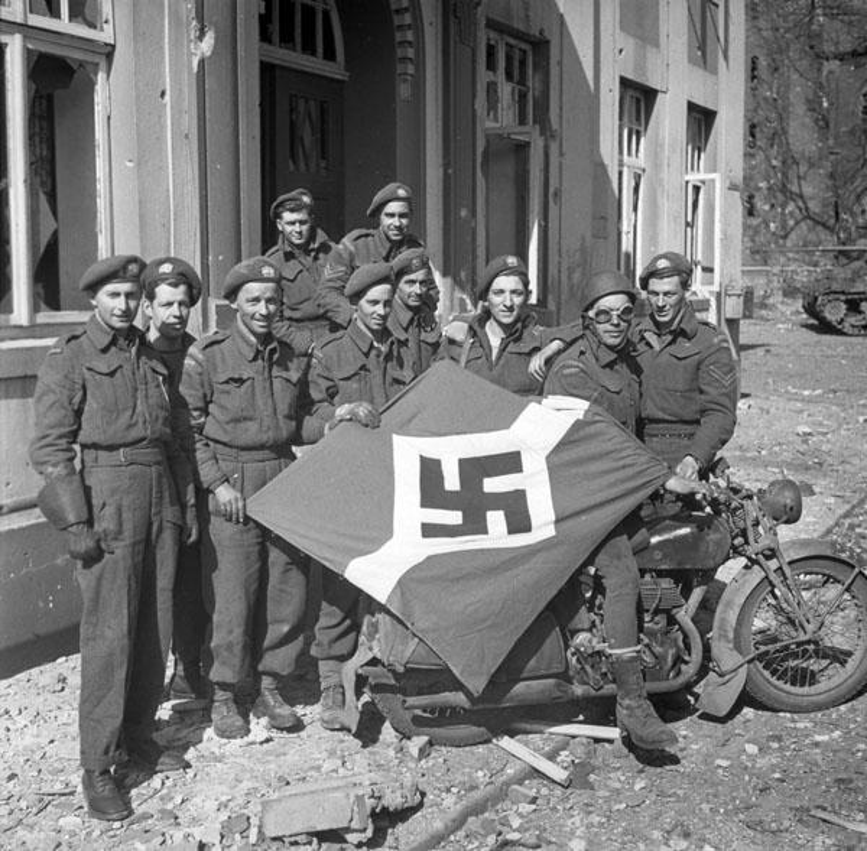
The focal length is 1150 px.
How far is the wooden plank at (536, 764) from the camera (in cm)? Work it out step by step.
Endpoints: (495, 737), (570, 781)
Real size ~ 33.4 cm
Size in the image = sqrt((570 - 495)**2 + (781 - 737)**2) = 87 px
Distance = focal length * real size / size in the image = 1150 * 33.4 / 87 = 441.5 cm
